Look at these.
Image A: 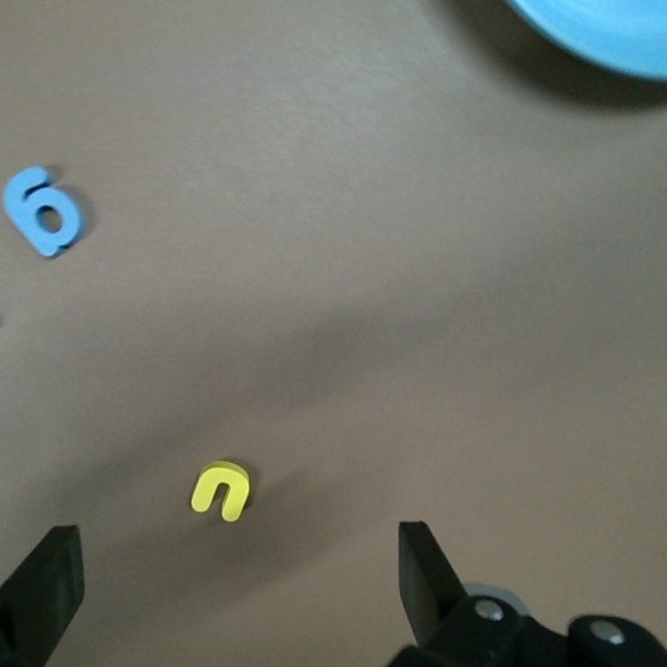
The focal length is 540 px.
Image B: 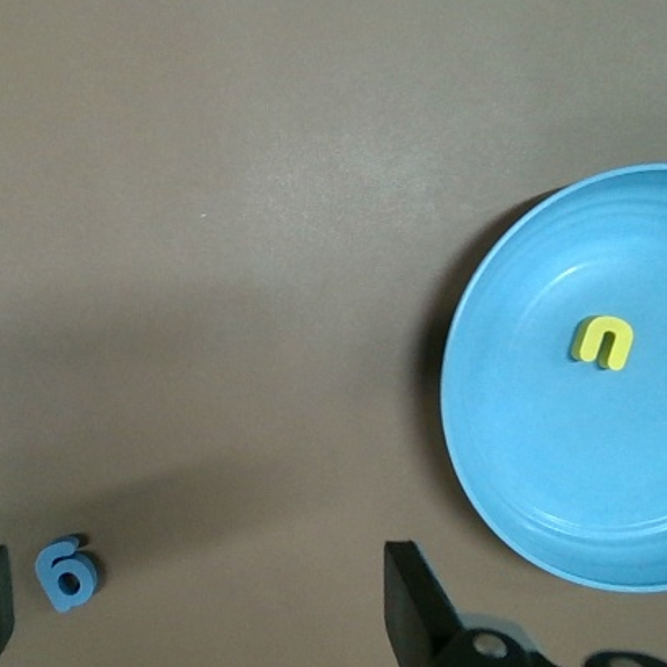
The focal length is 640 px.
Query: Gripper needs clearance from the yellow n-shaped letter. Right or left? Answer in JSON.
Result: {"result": "left"}
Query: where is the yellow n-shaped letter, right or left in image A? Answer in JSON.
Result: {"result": "left"}
